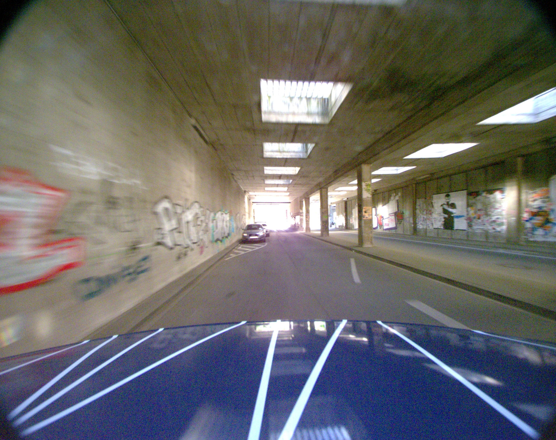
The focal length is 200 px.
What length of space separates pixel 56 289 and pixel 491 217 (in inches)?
693

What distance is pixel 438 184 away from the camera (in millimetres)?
14864

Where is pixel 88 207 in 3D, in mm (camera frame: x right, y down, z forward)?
(-2642, -206, 2703)

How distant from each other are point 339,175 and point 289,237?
26.0 feet

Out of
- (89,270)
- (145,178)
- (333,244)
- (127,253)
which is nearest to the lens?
(89,270)

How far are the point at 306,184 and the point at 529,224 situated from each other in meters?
13.1

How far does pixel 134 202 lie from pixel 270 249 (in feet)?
27.9

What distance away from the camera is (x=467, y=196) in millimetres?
12714

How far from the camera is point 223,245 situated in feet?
35.7

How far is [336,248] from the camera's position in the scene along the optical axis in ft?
35.5

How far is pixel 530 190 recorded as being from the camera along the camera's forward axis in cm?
970

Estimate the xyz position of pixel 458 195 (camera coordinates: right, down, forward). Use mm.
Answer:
(12276, -1847, 13353)

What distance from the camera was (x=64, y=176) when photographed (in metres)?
2.38

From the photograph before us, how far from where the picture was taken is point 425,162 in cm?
1158

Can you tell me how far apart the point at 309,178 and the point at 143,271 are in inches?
516

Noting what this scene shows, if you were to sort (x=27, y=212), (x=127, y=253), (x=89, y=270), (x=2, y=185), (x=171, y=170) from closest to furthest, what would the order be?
1. (x=2, y=185)
2. (x=27, y=212)
3. (x=89, y=270)
4. (x=127, y=253)
5. (x=171, y=170)

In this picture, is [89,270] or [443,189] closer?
[89,270]

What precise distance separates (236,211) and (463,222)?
16.0 m

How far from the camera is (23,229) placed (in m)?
1.98

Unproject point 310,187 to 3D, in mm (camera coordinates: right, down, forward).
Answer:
(3074, -3384, 18822)

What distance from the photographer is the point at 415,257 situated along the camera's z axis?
750 centimetres

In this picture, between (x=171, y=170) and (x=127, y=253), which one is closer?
(x=127, y=253)

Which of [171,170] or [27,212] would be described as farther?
[171,170]
